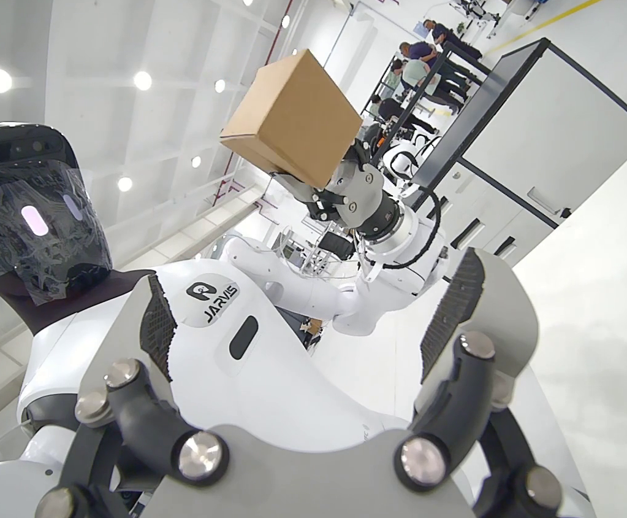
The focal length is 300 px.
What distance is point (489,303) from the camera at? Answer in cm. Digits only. 8.1
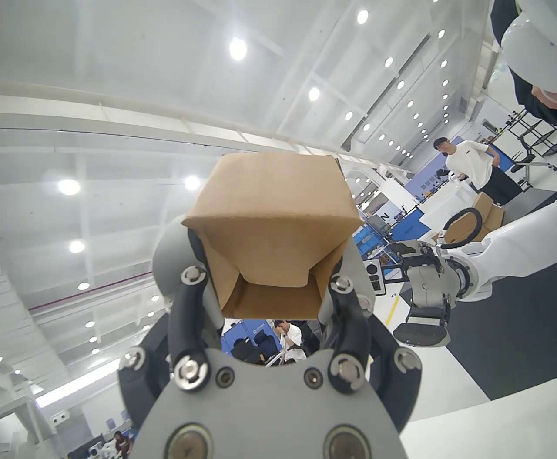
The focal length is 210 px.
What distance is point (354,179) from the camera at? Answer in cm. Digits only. 744.3
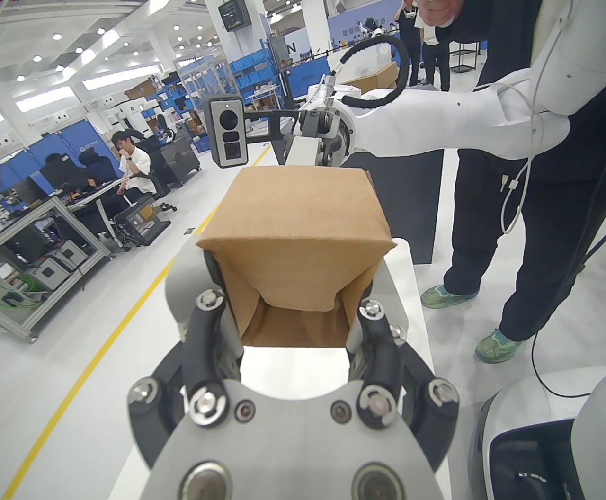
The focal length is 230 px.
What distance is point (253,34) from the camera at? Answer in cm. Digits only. 461.6
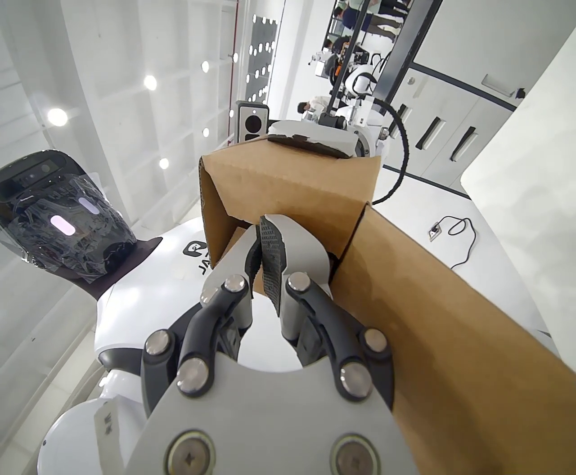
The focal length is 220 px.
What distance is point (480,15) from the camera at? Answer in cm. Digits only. 56.0
